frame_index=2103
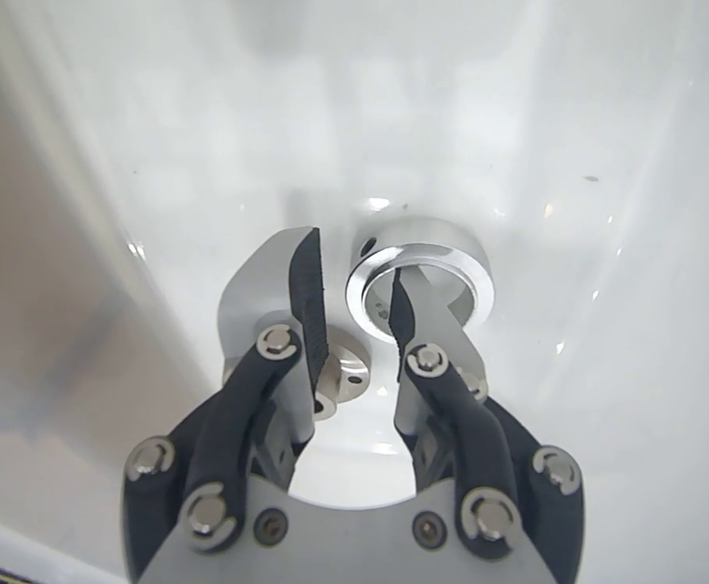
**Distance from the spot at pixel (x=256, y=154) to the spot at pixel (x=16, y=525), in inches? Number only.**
5.3

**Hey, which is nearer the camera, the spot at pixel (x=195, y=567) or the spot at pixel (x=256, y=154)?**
spot at pixel (x=195, y=567)

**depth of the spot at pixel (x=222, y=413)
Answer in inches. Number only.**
3.1

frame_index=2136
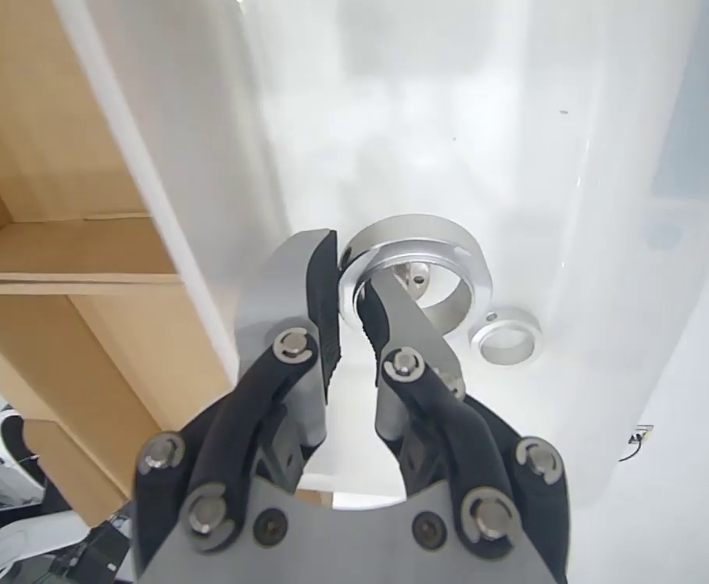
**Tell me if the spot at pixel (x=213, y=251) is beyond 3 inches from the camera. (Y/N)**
Y.

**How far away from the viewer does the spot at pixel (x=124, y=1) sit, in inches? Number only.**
4.6

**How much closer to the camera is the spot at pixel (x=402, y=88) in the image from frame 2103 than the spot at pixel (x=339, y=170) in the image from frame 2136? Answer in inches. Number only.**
4.8

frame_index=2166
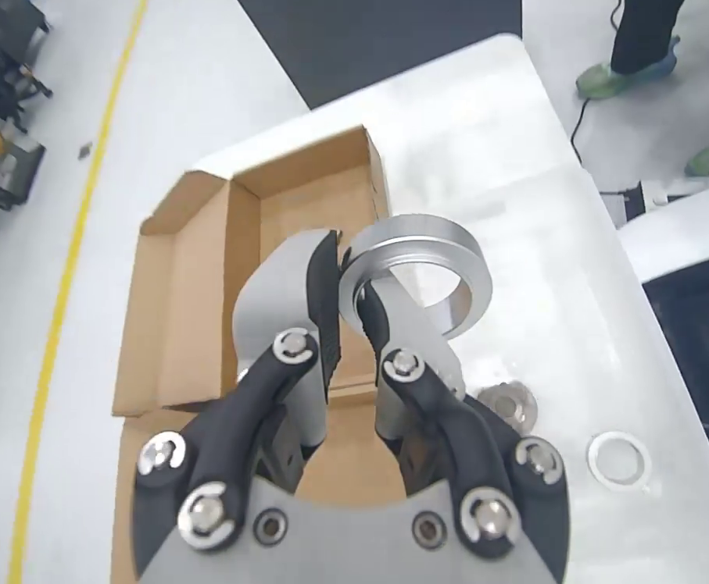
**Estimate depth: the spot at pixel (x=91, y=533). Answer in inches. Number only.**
53.6

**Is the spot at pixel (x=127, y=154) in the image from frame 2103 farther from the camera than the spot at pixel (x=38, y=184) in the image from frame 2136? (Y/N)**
N.

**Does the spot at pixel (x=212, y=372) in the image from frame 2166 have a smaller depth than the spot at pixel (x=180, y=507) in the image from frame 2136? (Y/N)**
N.

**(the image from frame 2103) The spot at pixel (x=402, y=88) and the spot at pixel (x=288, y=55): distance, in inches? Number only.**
1.2

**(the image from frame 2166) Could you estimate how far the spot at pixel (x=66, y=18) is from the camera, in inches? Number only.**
129.8

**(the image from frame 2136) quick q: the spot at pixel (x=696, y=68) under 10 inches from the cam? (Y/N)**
Y.

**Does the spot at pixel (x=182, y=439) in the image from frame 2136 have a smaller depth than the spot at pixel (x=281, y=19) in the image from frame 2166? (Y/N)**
Y.

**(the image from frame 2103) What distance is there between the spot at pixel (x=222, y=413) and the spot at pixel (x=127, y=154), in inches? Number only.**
3.6

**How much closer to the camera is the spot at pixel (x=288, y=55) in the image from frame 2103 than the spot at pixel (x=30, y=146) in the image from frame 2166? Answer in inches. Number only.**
93.8

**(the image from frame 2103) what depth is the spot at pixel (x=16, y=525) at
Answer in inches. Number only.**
4.2

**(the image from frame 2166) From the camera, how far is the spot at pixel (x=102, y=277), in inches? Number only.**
70.1

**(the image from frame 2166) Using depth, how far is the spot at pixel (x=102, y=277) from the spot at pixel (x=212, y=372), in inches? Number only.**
67.5

